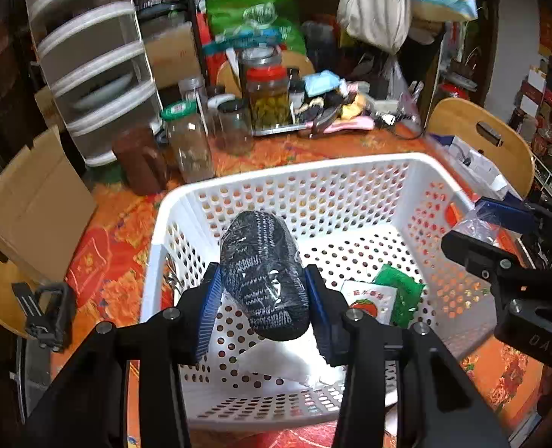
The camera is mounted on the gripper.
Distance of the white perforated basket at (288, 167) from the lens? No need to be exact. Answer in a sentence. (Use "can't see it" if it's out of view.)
The white perforated basket at (288, 167) is at a depth of 231 millimetres.
